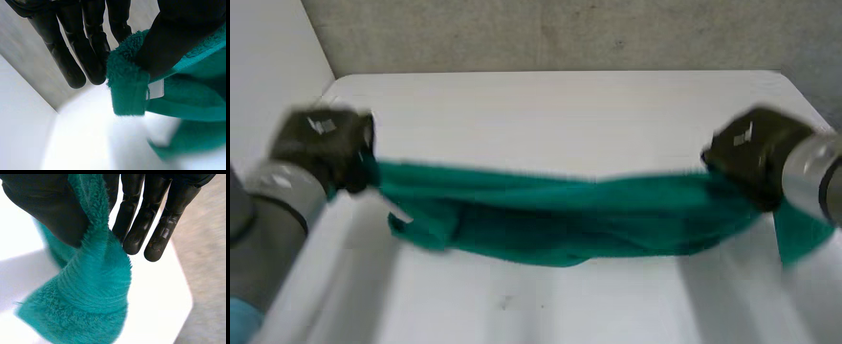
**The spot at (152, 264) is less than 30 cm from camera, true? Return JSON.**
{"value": false}

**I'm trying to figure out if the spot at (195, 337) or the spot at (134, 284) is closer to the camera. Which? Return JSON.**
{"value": "spot at (134, 284)"}

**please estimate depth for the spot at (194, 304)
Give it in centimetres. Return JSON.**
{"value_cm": 70.4}

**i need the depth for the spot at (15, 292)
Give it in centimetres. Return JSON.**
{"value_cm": 21.6}

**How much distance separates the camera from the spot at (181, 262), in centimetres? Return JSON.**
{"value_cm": 69.5}

